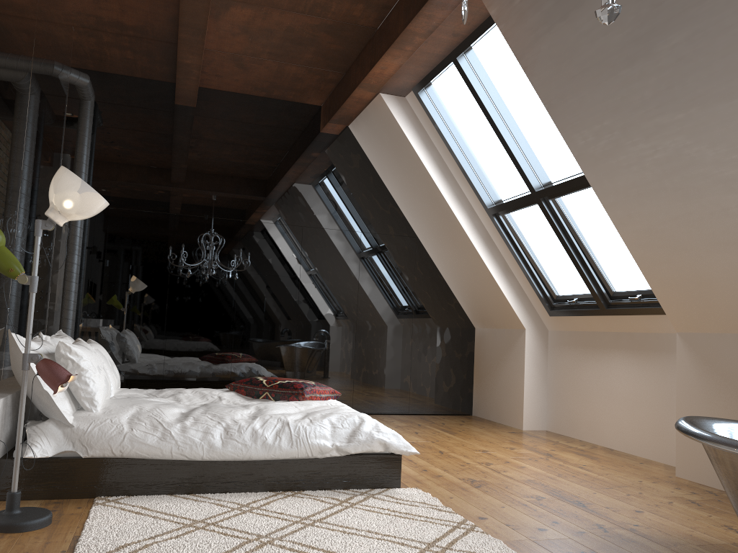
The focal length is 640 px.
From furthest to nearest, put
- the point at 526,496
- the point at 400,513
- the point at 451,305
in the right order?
the point at 451,305
the point at 526,496
the point at 400,513

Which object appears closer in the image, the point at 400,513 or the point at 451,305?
the point at 400,513

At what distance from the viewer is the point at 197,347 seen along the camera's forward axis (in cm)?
649

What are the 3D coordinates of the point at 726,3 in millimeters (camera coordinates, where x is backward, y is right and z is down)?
(-2924, 1634, -1248)

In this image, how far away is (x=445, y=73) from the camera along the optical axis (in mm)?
5530

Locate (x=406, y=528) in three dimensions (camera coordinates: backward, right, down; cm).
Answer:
(-292, 17, 115)

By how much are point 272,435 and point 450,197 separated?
347 cm

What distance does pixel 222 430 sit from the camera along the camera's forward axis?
3.46 metres

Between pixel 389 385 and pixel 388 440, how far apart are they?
11.4 ft

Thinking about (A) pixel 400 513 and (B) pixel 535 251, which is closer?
(A) pixel 400 513

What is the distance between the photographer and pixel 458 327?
740 centimetres

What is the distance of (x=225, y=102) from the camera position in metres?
6.75

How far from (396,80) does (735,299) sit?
3347 millimetres

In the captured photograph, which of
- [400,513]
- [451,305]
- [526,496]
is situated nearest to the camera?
[400,513]

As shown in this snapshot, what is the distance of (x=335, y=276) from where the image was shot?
6.99 m

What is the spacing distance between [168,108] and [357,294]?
2768mm

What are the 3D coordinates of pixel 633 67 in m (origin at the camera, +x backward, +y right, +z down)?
(-3.54, 1.47, -1.16)

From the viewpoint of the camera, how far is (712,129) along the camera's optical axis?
3360 mm

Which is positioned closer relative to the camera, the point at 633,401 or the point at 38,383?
the point at 38,383

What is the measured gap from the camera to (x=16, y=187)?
393 centimetres

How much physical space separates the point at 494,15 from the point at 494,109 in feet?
3.57

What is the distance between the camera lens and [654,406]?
198 inches

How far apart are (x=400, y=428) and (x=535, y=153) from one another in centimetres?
280
